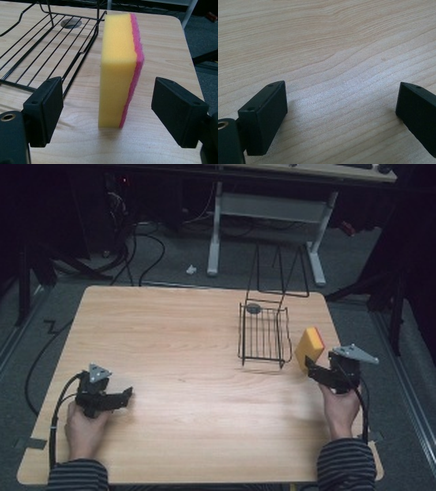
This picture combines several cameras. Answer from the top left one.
Question: Could you tell me the width of the sponge at (120, 68)? A rough figure will do.
Answer: 1 inch

Question: What's the biggest dimension of the sponge at (120, 68)? A rough figure will do.
Answer: 5 inches

